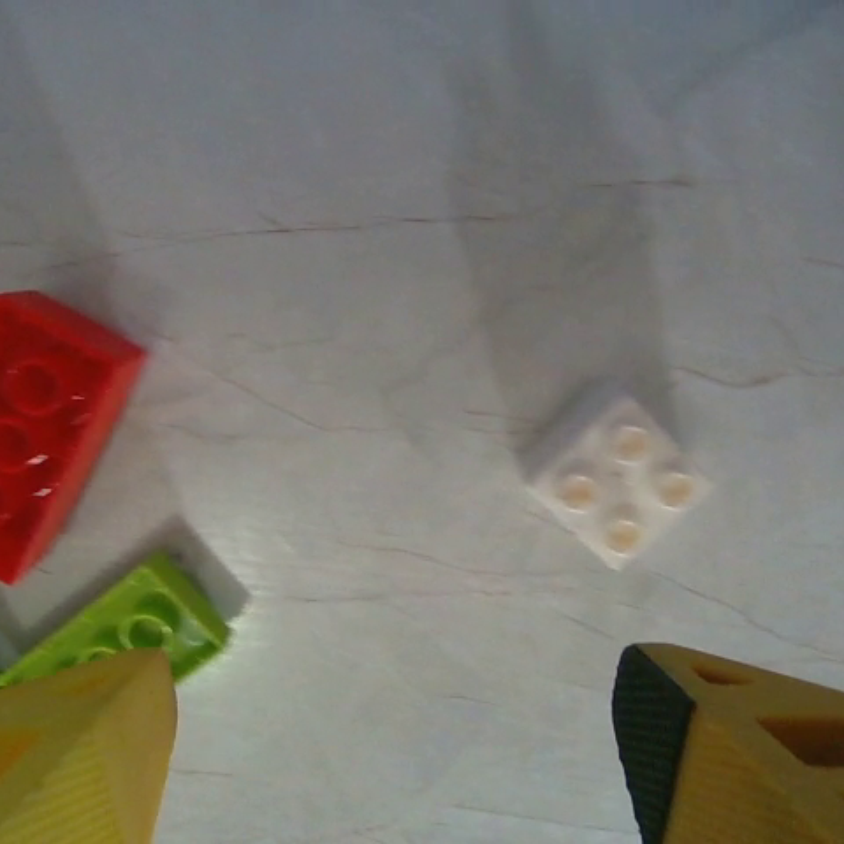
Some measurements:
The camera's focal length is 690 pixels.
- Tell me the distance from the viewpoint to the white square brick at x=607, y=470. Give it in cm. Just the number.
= 16.1
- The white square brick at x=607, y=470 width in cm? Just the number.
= 3.6
